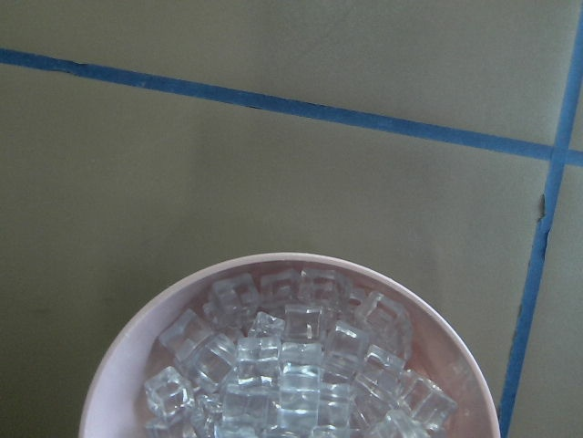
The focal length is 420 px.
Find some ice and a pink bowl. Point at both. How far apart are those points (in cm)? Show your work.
Ice: at (168, 390), depth ≈ 24.7 cm
Pink bowl: at (114, 414), depth ≈ 22.5 cm
Difference in the image plane ≈ 2.3 cm
Depth difference = 24.7 − 22.5 = 2.2 cm
Total distance = √(difference in the image plane² + depth difference²) = √(2.3² + 2.2²) = 3.2 cm
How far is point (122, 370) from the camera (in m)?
0.219
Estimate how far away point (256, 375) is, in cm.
24.2
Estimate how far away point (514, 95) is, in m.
0.287
